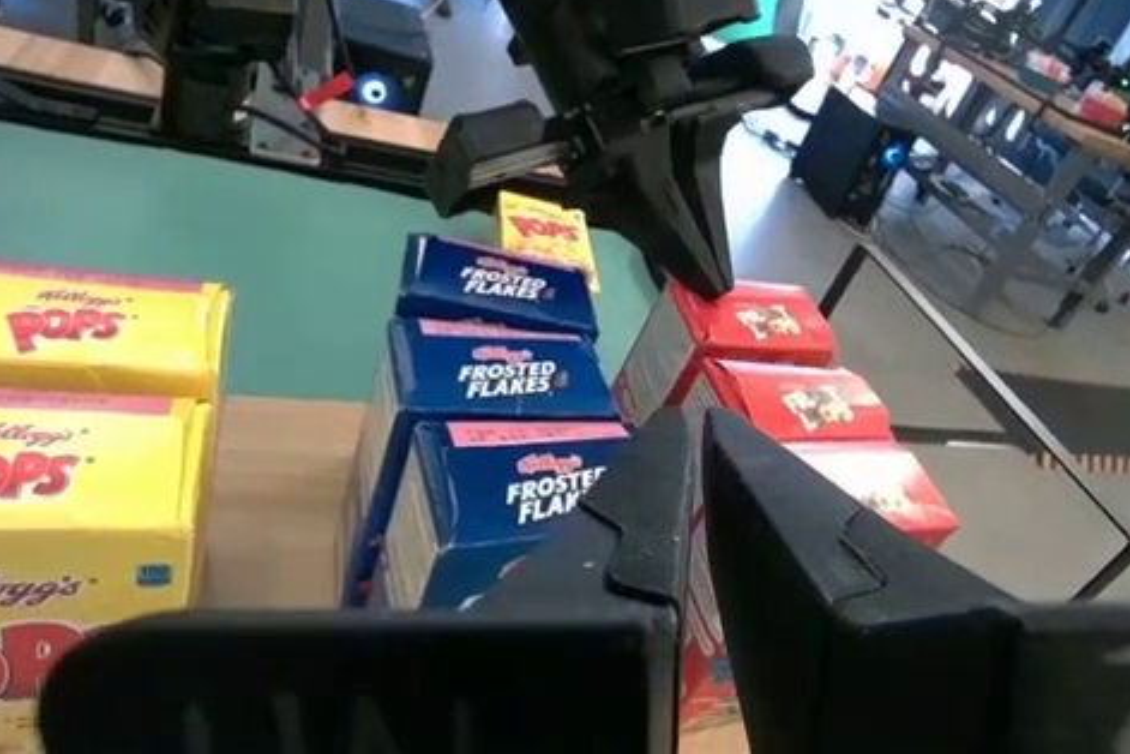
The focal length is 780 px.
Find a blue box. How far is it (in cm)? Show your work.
Location: (466, 282)
Edges: (400, 273), (591, 297)
Span in pixels = √((591 - 400)² + (297 - 273)²) = 193 px
True span ≈ 7.0 cm
Distance = focal length · true span / span in pixels = 780 · 7.0 / 193 = 28.3 cm
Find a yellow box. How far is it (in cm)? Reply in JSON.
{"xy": [3, 325], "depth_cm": 18.6}
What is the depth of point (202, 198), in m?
0.52
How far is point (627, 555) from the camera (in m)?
0.07
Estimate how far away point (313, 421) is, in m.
0.36
